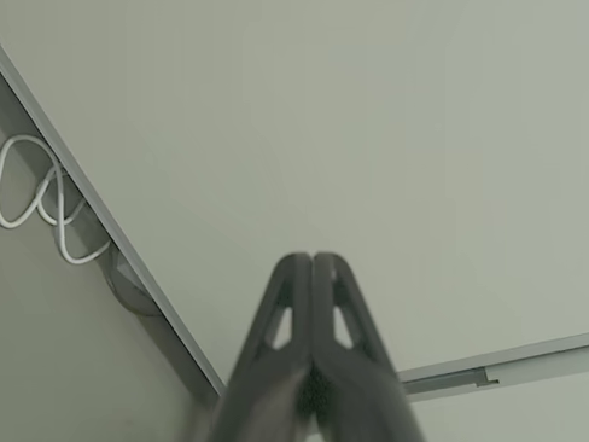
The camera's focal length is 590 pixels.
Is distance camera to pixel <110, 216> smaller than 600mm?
Nope.
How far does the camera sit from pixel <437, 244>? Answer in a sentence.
Relative to the camera, pixel <437, 244> sits at a depth of 773mm.
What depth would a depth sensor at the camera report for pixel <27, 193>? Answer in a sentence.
Seen from the camera, pixel <27, 193> lies at a depth of 780mm.
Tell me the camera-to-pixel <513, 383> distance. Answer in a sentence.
Measured from the camera, pixel <513, 383> is 892mm away.
